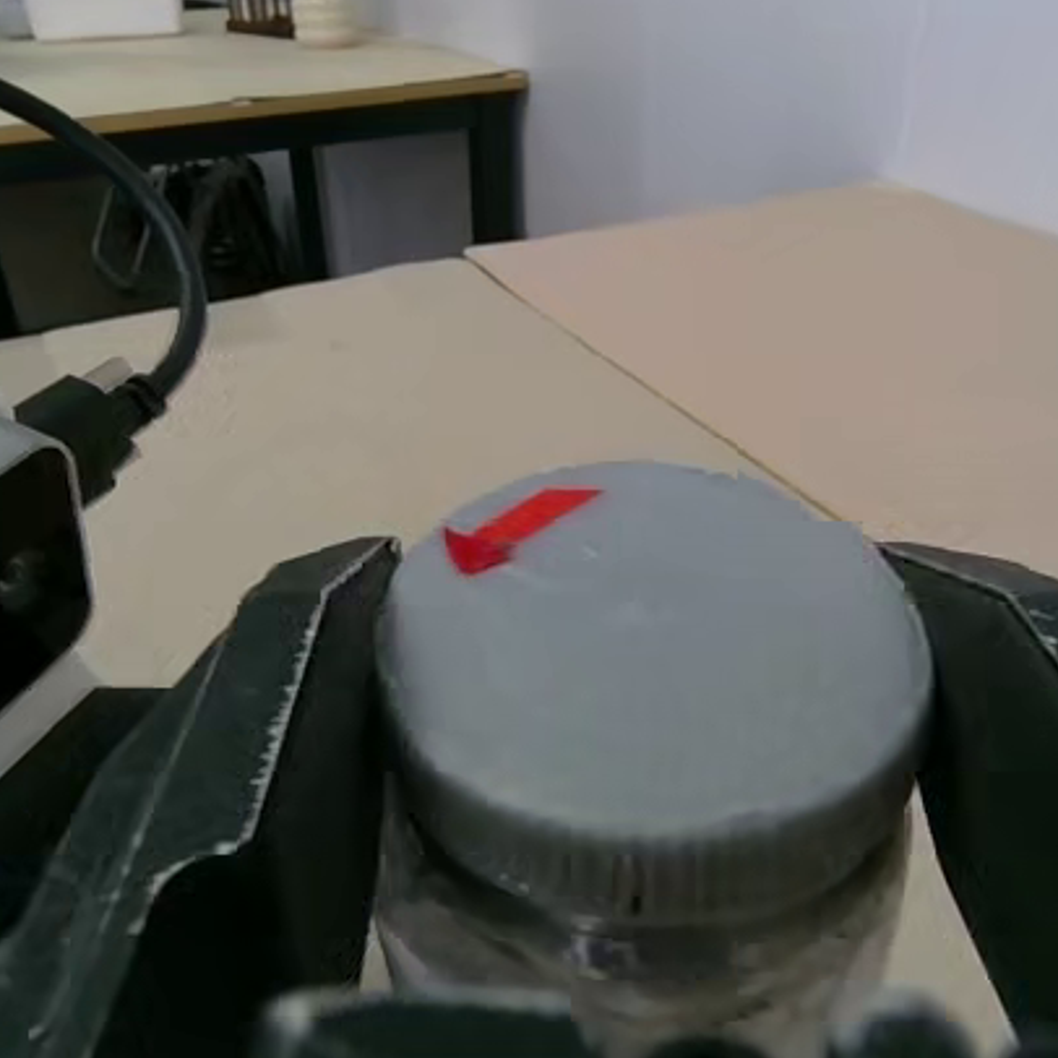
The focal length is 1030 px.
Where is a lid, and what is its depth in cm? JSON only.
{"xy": [650, 665], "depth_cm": 8.1}
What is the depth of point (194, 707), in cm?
6.8
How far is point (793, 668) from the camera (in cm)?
8.1
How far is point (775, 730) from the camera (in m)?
0.076
